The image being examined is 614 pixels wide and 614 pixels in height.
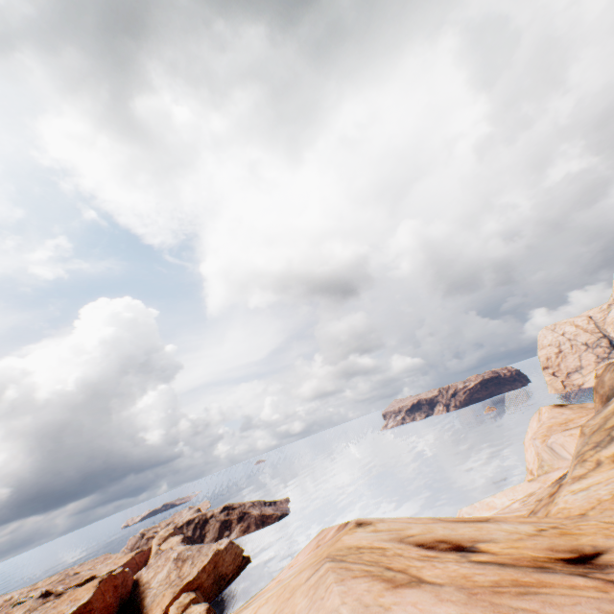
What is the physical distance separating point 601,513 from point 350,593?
6.15 meters

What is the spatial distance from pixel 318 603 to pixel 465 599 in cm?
152

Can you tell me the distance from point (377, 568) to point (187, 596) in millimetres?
75378

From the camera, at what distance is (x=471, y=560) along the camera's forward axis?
411 cm

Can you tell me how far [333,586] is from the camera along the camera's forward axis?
3426mm

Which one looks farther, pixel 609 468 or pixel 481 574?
pixel 609 468

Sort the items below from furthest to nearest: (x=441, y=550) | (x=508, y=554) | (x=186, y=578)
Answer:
(x=186, y=578)
(x=441, y=550)
(x=508, y=554)

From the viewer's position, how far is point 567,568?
3713 millimetres

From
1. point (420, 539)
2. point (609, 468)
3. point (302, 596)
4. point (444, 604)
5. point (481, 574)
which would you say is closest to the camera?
point (444, 604)

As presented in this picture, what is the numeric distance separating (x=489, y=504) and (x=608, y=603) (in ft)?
64.7

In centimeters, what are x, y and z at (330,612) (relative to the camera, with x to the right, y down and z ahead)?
(23, 297, 299)

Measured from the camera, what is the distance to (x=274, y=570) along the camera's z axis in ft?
213

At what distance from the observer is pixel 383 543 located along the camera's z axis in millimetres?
5098

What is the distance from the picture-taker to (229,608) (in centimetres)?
5625

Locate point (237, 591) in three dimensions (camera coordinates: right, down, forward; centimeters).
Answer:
(-1400, 5724, 6178)

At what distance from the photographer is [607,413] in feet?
36.1

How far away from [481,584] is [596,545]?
2.60 meters

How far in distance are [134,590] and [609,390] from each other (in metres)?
98.8

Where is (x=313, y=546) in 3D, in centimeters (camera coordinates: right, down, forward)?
(17, 665, 852)

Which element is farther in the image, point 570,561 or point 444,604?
point 570,561

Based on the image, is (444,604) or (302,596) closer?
(444,604)

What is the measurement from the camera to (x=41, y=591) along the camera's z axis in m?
65.0

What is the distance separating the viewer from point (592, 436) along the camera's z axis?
10.3 m
